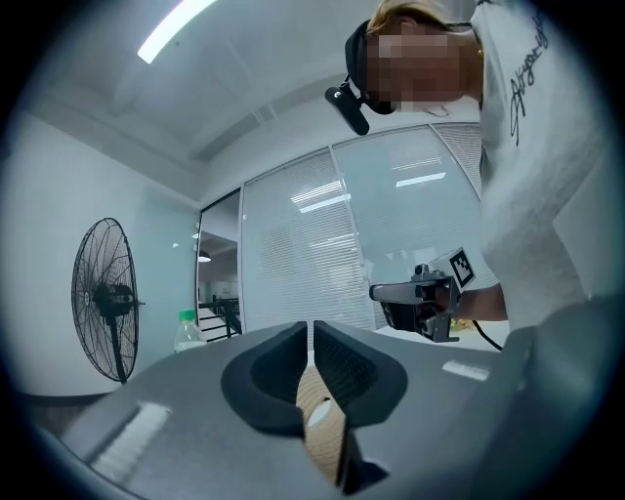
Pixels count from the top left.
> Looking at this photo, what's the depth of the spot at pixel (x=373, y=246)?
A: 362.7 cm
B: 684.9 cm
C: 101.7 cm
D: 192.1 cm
C
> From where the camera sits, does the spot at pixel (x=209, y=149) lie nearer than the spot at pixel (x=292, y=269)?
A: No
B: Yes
A
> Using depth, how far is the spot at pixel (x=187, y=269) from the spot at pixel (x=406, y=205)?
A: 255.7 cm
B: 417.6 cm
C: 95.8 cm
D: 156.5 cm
A
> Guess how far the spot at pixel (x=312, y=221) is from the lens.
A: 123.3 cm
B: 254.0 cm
A
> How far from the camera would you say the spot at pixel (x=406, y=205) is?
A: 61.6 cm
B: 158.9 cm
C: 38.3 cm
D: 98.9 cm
D
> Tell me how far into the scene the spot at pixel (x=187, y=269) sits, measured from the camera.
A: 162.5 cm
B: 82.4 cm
A
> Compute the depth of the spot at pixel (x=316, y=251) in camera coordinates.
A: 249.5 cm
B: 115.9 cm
B
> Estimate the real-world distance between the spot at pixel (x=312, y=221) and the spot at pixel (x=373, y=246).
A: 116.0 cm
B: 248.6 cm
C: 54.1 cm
C
